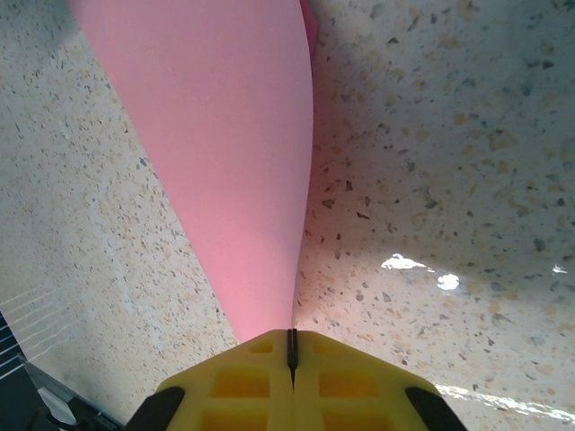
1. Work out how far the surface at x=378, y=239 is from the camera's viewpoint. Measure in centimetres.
10.8 centimetres.
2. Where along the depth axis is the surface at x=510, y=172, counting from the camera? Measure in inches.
3.2 inches.
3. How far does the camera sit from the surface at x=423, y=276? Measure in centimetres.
10.4 centimetres.
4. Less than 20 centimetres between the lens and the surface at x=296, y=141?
Yes.
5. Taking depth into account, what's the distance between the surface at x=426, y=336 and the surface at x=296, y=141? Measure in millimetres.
75 millimetres.
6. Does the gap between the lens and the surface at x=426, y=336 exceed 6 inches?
No.
